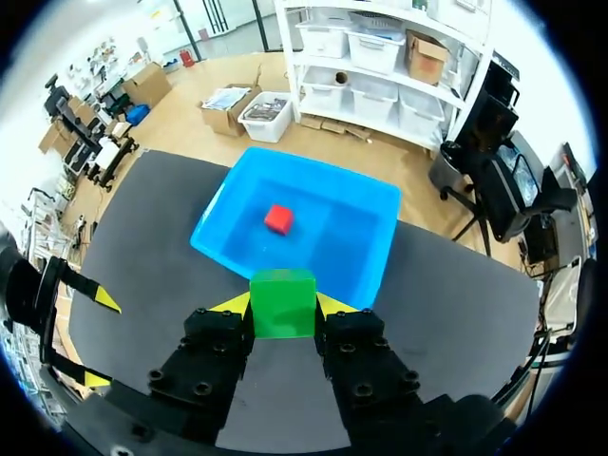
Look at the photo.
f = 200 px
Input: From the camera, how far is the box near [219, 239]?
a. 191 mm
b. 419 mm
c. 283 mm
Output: c
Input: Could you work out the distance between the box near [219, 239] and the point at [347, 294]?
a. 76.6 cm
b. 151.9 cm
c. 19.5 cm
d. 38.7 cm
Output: c
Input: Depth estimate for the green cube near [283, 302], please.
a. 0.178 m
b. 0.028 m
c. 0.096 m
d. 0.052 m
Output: c
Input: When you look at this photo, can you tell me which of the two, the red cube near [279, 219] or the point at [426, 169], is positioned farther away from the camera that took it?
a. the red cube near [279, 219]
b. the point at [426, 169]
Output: b
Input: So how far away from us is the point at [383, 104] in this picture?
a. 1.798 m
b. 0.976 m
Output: b
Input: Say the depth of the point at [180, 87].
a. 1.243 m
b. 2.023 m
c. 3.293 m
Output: b
